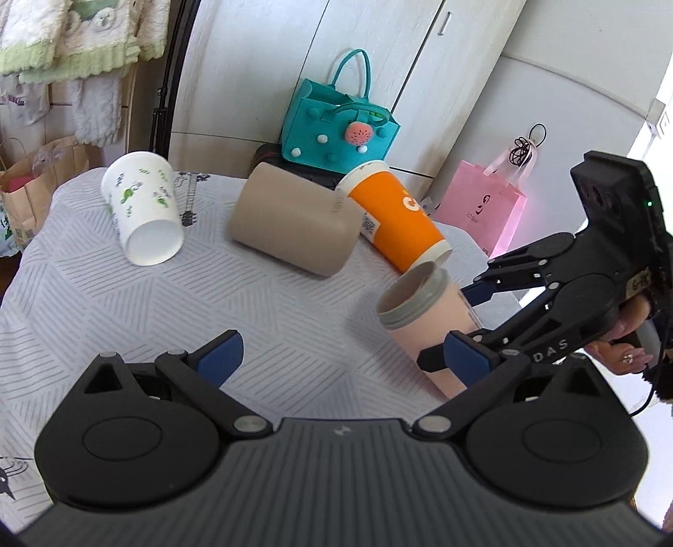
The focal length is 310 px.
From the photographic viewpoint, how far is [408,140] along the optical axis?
3.695 feet

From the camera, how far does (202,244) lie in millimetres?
274

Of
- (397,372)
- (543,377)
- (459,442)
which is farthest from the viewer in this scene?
(397,372)

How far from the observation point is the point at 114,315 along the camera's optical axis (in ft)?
0.603

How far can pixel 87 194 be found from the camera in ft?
0.810

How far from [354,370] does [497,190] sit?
90.9 centimetres

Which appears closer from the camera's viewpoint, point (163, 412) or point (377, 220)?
point (163, 412)

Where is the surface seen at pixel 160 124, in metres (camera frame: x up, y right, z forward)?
(0.416, -0.554, 0.788)

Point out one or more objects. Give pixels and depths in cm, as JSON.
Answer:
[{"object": "beige cup", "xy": [290, 223], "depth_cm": 25.7}, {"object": "table", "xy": [126, 320], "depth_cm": 18.7}, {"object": "pink paper bag", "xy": [484, 206], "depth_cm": 97.2}, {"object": "orange paper cup", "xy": [396, 219], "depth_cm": 33.5}, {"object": "teal felt bag", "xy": [337, 122], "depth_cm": 76.8}, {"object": "white leaf-print cup", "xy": [143, 206], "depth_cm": 20.3}]

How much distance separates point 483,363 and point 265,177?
0.219 metres

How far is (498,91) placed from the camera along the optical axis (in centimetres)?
100.0

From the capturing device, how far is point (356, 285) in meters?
0.315

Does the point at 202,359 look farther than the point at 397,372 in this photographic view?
No

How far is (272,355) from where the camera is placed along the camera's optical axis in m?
0.220

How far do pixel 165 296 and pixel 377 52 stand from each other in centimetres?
95.9

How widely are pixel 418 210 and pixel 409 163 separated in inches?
37.35

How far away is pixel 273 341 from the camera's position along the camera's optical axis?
0.229 metres

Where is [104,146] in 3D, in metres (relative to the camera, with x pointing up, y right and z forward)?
(0.359, -0.750, 0.743)
